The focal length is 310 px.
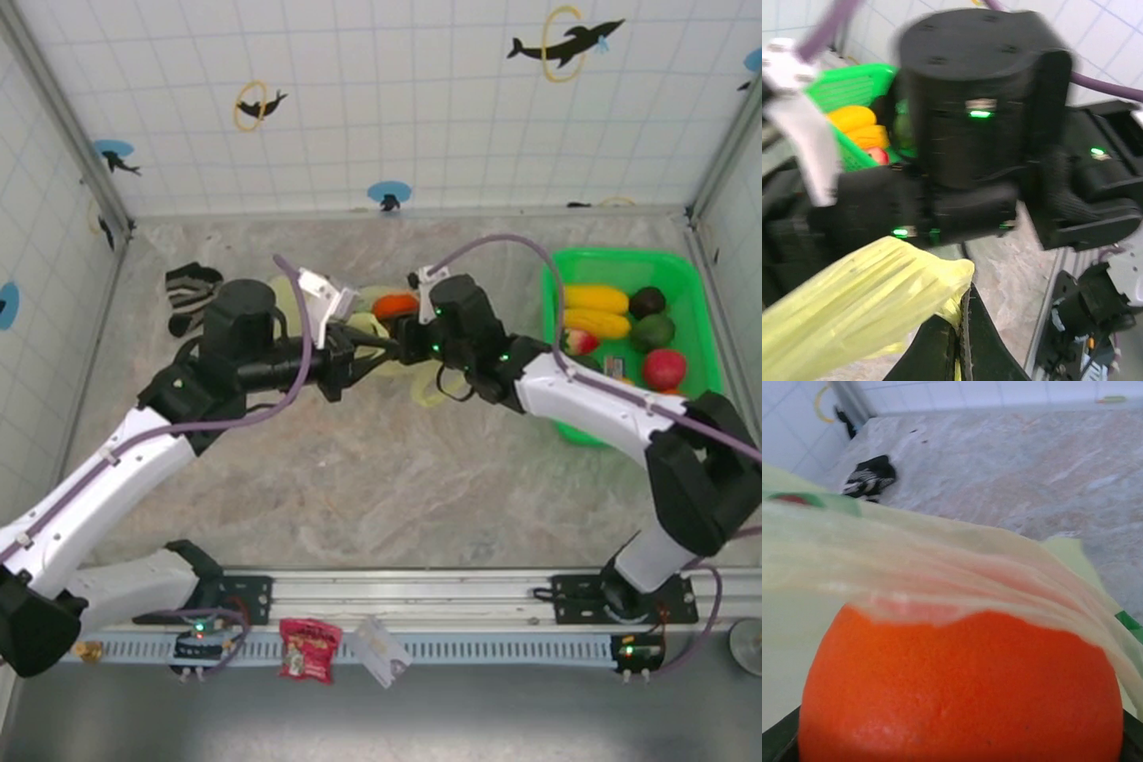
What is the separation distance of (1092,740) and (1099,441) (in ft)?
1.291

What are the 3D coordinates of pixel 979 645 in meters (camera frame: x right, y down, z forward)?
(0.006, 0.016, 0.067)

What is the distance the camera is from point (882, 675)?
63 millimetres

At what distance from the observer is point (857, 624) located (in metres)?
0.074

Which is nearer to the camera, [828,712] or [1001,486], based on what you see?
[828,712]

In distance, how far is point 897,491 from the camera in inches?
18.79

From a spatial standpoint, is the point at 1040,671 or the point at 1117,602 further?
the point at 1117,602

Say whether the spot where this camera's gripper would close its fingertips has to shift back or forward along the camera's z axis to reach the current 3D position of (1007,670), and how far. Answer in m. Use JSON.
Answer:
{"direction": "back", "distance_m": 0.031}

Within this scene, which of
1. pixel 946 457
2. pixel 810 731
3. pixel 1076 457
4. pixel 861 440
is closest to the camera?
pixel 810 731

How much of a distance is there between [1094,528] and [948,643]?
0.292 metres

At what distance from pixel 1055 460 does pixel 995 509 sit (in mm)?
97

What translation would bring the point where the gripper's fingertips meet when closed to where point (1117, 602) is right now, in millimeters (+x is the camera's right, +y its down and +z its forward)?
(141, -8, 171)

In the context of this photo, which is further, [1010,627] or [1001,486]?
[1001,486]

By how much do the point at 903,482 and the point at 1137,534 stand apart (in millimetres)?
332

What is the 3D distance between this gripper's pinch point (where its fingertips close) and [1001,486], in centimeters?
33.8

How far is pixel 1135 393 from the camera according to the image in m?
0.405

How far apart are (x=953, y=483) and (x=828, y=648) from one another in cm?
39.0

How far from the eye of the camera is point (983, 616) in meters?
0.073

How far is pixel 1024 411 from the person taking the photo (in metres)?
0.464

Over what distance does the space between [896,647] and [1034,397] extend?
0.520 metres

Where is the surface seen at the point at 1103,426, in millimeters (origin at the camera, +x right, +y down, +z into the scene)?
(187, -180, 383)

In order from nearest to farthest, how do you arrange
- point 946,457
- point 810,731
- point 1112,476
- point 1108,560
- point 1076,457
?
point 810,731, point 1108,560, point 1112,476, point 1076,457, point 946,457

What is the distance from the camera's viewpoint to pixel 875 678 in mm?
63

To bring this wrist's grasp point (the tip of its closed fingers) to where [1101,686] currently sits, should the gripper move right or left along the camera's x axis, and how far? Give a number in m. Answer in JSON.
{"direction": "right", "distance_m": 0.031}

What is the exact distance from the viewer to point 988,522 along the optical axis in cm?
37.3

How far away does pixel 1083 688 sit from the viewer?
2.58 inches

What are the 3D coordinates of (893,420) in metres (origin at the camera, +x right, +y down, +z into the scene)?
(-0.116, -0.296, 0.608)
